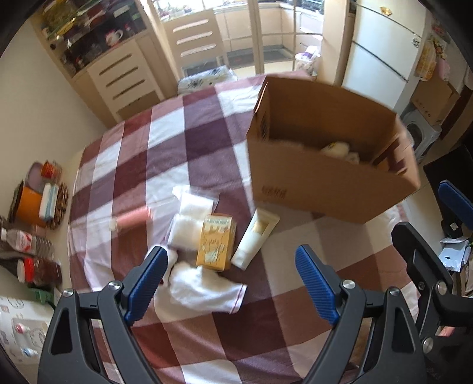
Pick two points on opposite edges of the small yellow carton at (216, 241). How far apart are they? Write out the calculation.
Actual size ≈ 8.6 cm
Endpoints: (212, 268), (222, 214)
Size in the image = √((222 - 212)² + (268 - 214)²) = 55 px
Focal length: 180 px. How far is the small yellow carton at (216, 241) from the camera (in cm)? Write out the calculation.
Depth = focal length × actual size / size in the image = 180 × 8.6 / 55 = 28.1 cm
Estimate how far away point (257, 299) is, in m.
0.271
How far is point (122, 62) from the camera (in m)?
0.704
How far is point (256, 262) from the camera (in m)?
0.296
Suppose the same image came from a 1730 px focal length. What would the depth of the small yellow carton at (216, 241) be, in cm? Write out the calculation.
Depth = focal length × actual size / size in the image = 1730 × 8.6 / 55 = 270.5 cm
